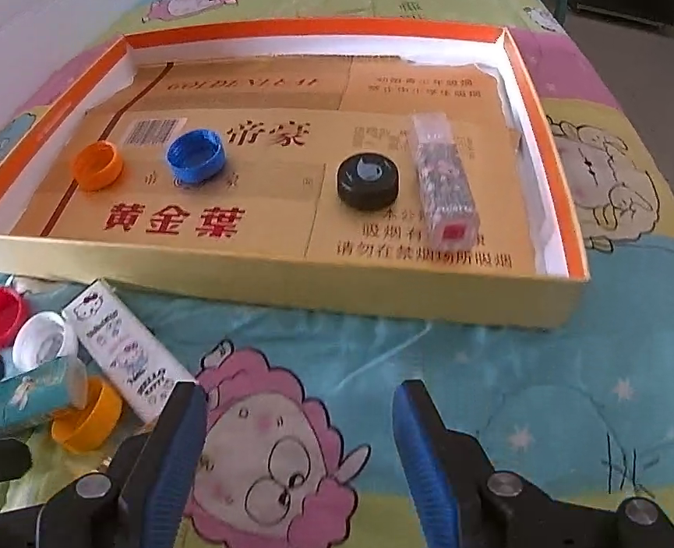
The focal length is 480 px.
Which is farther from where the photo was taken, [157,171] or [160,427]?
[157,171]

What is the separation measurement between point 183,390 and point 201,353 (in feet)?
0.238

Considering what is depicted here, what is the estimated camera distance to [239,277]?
0.587 feet

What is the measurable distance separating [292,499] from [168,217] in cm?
15.0

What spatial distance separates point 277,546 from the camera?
0.134 meters

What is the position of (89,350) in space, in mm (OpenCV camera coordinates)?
(-99, 31, 172)

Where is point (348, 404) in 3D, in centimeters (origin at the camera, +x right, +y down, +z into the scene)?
(0.4, 4.6, 16.4)

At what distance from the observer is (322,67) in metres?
0.318

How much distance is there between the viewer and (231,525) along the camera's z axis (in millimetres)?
139

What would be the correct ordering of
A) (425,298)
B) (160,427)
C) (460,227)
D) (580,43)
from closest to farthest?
(160,427)
(425,298)
(460,227)
(580,43)

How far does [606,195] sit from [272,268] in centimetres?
18.4

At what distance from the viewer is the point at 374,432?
158 millimetres

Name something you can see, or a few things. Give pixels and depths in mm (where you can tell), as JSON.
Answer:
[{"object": "blue cap", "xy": [195, 155], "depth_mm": 248}, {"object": "black cap", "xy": [368, 183], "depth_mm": 218}, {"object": "orange cap", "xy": [98, 166], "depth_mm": 252}, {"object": "shallow cardboard tray", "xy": [550, 185], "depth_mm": 202}, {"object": "clear patterned box", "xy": [444, 185]}, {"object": "worktop", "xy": [580, 426], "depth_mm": 153}]

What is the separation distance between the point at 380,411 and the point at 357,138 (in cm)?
15.3

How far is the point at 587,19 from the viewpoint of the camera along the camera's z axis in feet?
5.530

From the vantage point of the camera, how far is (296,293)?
182 mm

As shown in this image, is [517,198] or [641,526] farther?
[517,198]

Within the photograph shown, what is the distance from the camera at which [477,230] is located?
19.8cm
